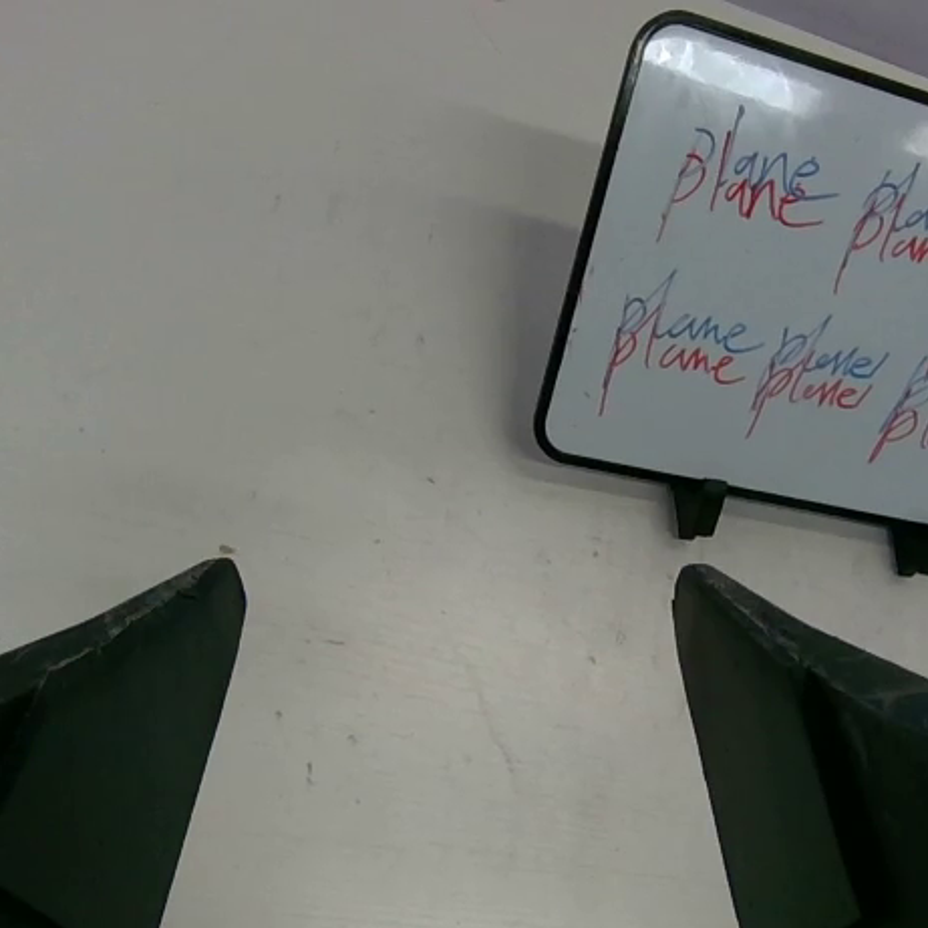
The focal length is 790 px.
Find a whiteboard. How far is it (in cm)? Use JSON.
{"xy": [848, 286], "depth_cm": 39.4}
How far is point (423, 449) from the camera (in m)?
0.412
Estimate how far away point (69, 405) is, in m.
0.374
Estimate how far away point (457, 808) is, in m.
0.361
